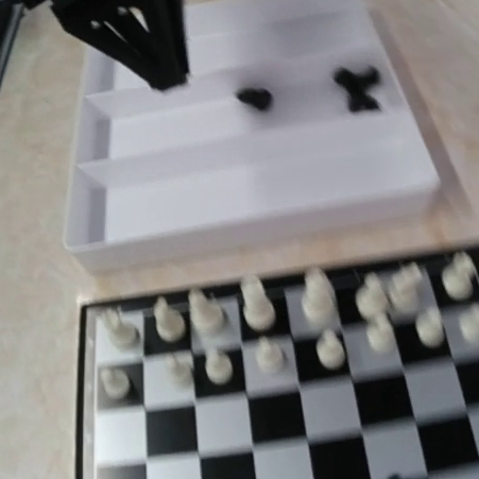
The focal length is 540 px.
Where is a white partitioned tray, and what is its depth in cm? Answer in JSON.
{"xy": [184, 171], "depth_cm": 42.6}
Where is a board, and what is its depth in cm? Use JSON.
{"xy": [452, 410], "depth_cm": 30.1}
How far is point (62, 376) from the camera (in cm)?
34.2
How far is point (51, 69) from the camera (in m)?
0.526
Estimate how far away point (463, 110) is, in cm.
45.3
